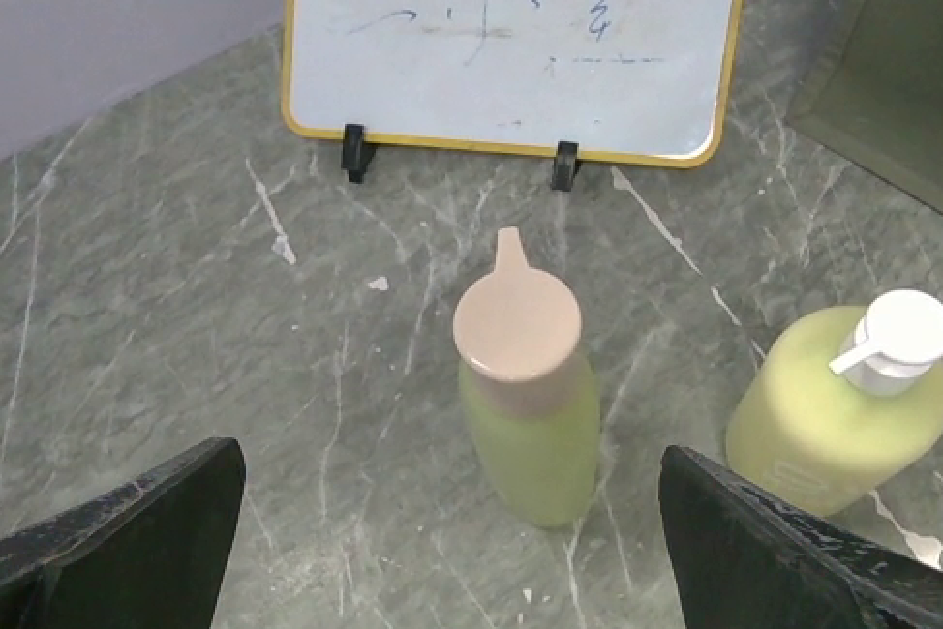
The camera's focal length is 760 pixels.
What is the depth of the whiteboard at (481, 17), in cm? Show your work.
True size ≈ 29.8 cm
Edge pixels: (286, 7), (735, 32)
Size in pixels = √((735 − 286)² + (32 − 7)²) = 450 px
Depth = focal length × true size ÷ size in pixels = 760 × 29.8 ÷ 450 = 50.3 cm
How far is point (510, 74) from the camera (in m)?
0.50
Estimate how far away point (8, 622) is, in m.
0.07
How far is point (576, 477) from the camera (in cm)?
36.3
